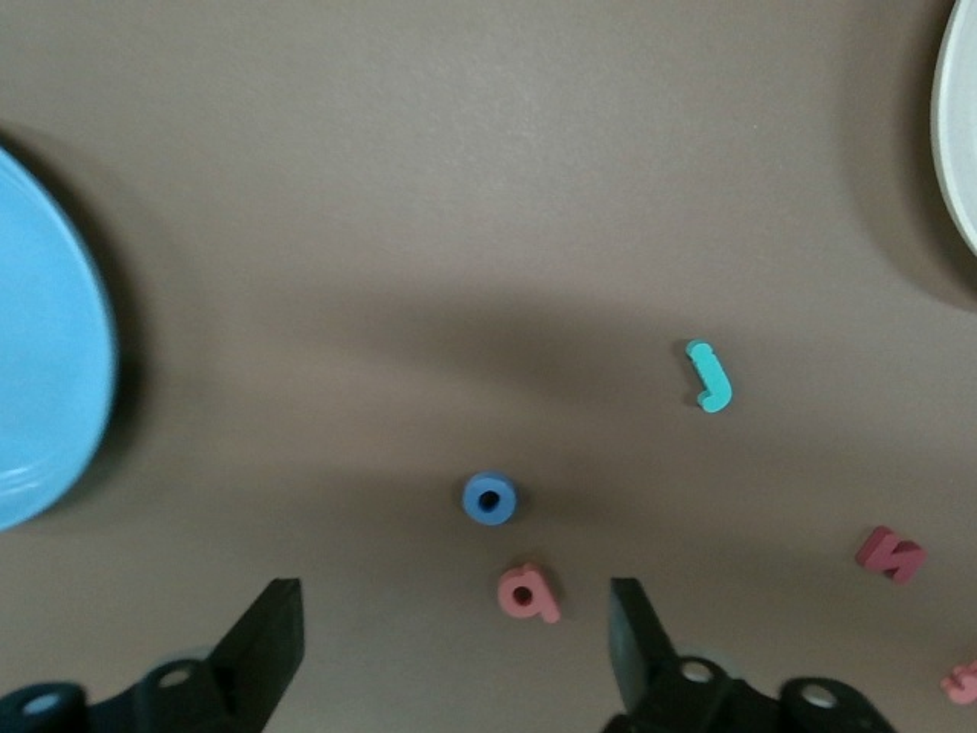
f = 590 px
- What's the left/right, up/down, in/out move that gets the jaws onto the blue plate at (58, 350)? Report lengths in cm. No need to be exact.
- Left: 19 centimeters, up: 6 centimeters, forward: 10 centimeters.
